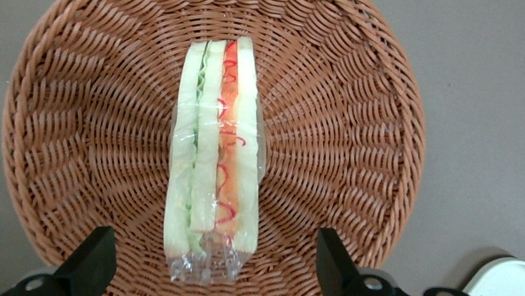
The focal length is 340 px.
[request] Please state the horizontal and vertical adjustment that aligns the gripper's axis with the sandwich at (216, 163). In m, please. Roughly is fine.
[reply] 0.00 metres to the left and 0.03 metres up.
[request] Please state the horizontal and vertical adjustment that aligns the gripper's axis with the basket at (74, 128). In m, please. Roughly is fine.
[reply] 0.12 metres to the left and 0.03 metres up.
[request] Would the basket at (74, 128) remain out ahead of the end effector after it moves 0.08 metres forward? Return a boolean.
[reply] True
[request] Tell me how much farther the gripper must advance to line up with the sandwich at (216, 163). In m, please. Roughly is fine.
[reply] 0.03 metres more.
